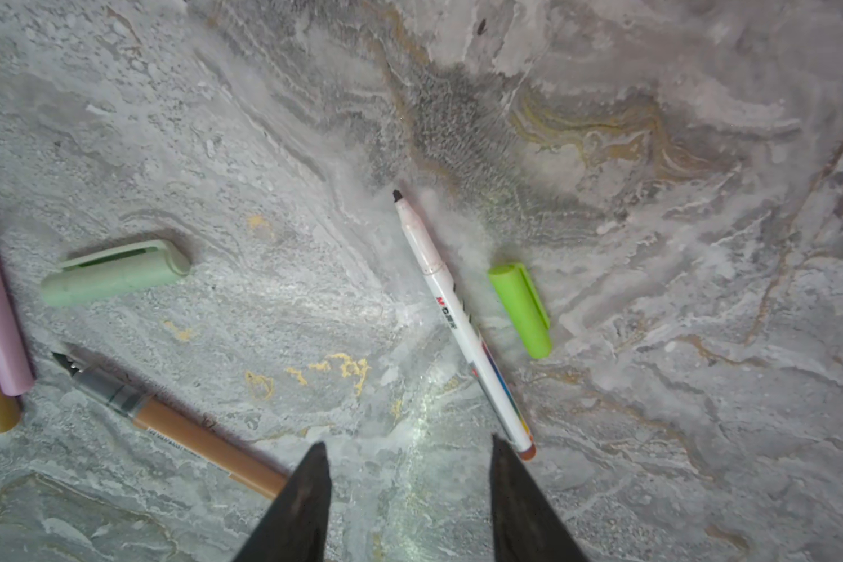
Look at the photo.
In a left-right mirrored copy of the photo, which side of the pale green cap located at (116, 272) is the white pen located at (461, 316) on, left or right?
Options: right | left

left

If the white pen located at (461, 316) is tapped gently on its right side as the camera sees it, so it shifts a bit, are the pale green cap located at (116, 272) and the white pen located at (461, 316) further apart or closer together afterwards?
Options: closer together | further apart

closer together

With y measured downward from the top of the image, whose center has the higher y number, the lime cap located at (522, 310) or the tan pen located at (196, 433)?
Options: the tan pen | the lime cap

the tan pen

